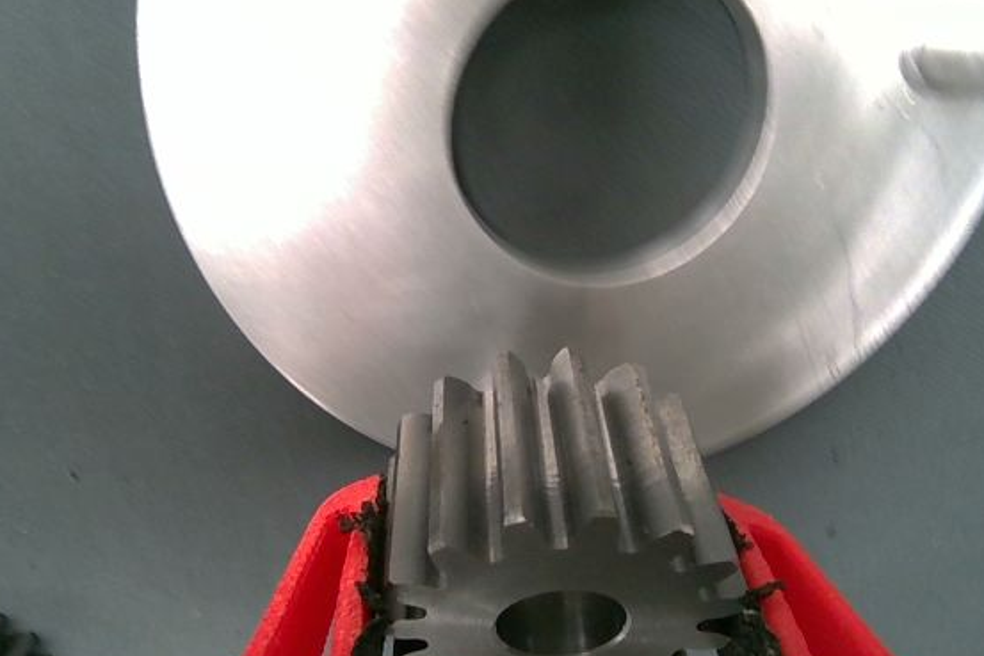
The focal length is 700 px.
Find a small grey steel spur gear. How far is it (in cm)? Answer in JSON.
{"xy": [554, 562], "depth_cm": 7.2}
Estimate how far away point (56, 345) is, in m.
0.121
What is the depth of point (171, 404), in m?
0.128
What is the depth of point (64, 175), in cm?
10.7
